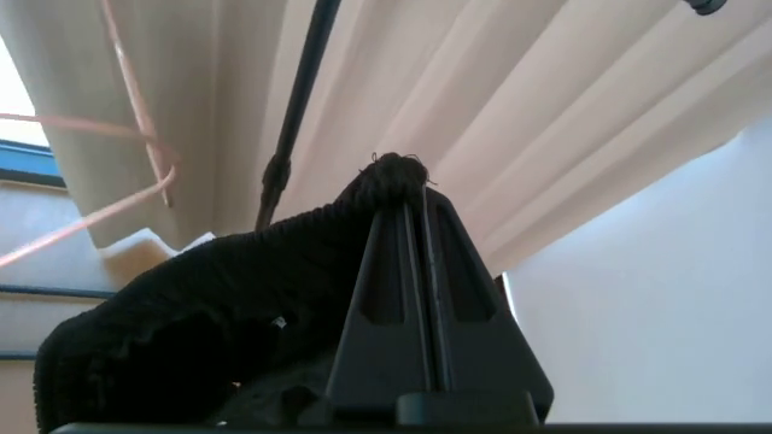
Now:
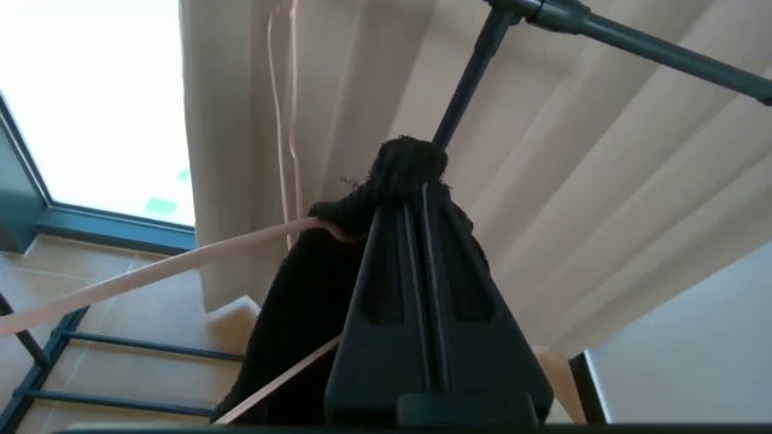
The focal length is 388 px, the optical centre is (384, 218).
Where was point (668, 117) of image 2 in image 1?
[600, 31]
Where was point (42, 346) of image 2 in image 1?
out of view
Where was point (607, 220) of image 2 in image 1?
[531, 144]
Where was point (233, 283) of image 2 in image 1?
[127, 217]
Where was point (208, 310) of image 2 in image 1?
[100, 246]
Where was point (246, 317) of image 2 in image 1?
[149, 250]
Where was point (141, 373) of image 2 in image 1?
[21, 320]
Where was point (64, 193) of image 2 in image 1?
out of view
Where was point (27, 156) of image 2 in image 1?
out of view
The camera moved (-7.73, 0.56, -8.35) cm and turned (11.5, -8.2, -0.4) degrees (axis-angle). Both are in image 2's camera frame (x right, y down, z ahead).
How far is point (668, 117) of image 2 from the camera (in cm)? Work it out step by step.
Match in image 1: (600, 31)
Lens distortion: small
With the camera's turn undone = (600, 31) rotated by (-11.5, 8.2, 0.4) degrees = (660, 109)
Shift in x = 660 - 668 = -8 px, too small to triangulate
Estimated depth ≈ 75.4 cm
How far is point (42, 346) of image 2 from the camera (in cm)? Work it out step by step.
Match in image 1: out of view, so can't triangulate
Estimated depth ≈ 102.9 cm
